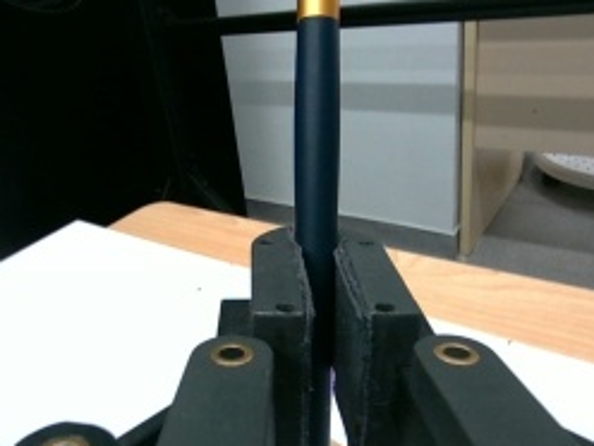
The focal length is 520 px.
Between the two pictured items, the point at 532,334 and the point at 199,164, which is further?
the point at 199,164

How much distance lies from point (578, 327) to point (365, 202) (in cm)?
121.7

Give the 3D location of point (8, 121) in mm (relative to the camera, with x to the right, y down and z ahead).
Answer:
(-597, -211, 1047)

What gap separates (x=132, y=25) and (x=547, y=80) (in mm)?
958

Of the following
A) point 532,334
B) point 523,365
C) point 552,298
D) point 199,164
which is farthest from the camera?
point 199,164

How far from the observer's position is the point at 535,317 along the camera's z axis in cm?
33.1

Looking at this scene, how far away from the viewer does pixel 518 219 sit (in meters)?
1.612

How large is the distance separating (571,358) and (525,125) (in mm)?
1098

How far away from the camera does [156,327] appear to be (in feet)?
1.097

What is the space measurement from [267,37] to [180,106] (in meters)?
0.313

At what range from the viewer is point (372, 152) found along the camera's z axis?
1449 mm

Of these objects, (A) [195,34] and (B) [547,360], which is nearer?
(B) [547,360]

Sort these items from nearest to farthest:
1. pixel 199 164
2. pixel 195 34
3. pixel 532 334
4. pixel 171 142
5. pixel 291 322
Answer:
pixel 291 322
pixel 532 334
pixel 195 34
pixel 171 142
pixel 199 164

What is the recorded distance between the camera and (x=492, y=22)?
3.901 ft

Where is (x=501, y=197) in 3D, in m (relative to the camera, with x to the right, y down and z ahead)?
(0.645, -0.078, 1.686)

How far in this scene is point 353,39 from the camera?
1.338m

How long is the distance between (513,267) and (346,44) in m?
0.722

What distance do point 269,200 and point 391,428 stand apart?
1.588 metres

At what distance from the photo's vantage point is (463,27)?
1.217 metres

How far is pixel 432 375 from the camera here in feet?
0.211

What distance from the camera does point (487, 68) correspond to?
1.234 meters

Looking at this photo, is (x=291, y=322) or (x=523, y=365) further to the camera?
(x=523, y=365)

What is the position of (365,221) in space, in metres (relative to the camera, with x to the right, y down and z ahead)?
(0.199, -0.003, 1.554)
